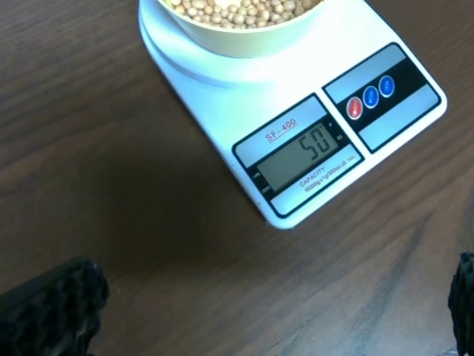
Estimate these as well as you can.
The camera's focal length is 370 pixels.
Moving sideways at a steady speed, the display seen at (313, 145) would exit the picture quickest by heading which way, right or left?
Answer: right
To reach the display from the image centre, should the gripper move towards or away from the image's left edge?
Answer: away from
